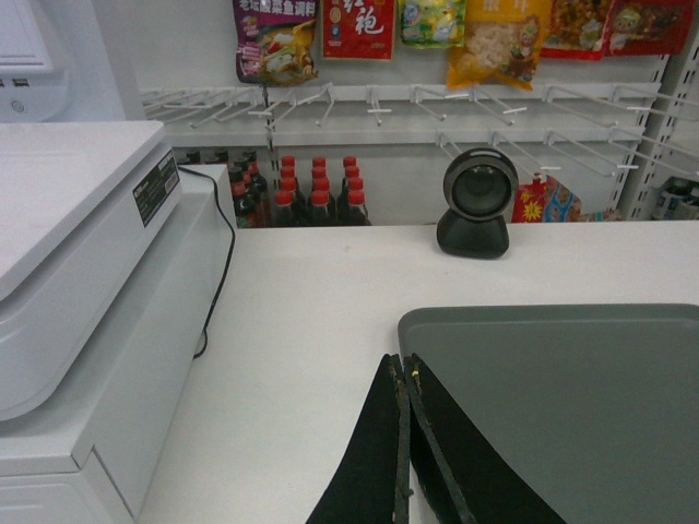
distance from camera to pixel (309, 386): 15.8 inches.
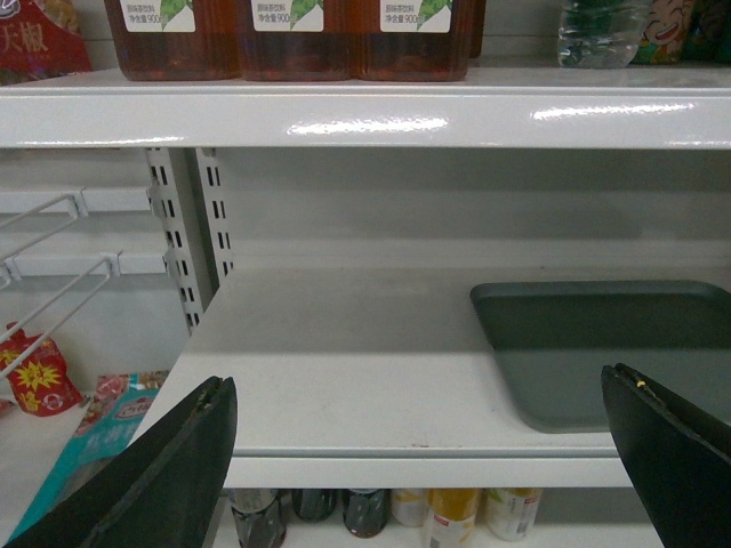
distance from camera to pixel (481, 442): 15.8 inches.
